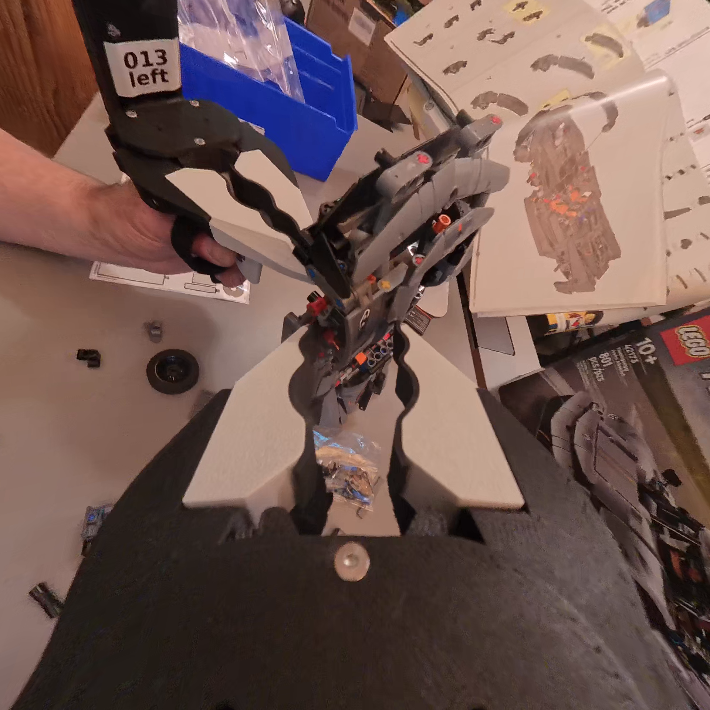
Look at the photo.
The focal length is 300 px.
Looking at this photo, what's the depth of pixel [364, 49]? Roughly 75.6 cm.
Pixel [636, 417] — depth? Roughly 31.9 cm.
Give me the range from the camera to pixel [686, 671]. Roughly 25.1 cm.
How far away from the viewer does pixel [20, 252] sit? Roughly 28.2 cm.
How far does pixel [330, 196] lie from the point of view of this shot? Roughly 50.6 cm.
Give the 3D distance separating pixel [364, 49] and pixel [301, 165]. Roughly 55.4 cm.
